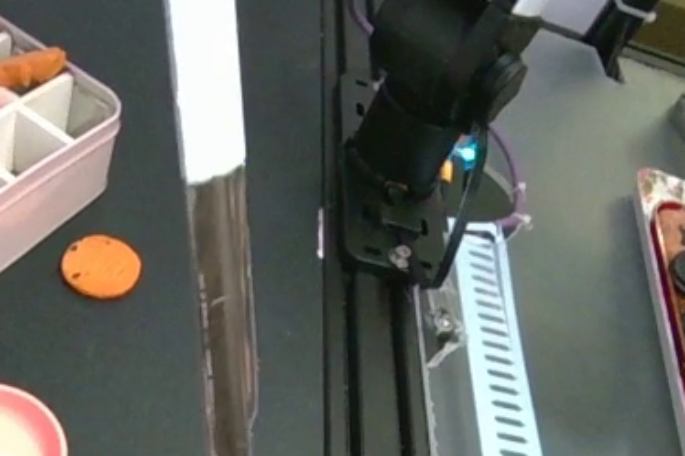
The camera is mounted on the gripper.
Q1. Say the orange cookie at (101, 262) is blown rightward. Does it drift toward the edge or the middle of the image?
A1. The middle

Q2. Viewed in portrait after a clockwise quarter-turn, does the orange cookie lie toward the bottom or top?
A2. Top

